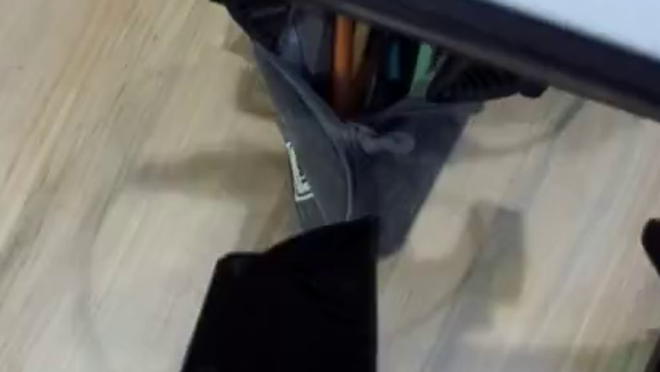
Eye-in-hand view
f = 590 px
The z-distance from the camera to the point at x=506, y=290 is 398 mm.
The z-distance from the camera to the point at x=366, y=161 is 356 mm.
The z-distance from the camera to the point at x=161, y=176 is 387 mm.
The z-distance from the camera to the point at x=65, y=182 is 384 mm.
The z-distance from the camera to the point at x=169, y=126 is 388 mm.
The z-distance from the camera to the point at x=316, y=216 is 363 mm.
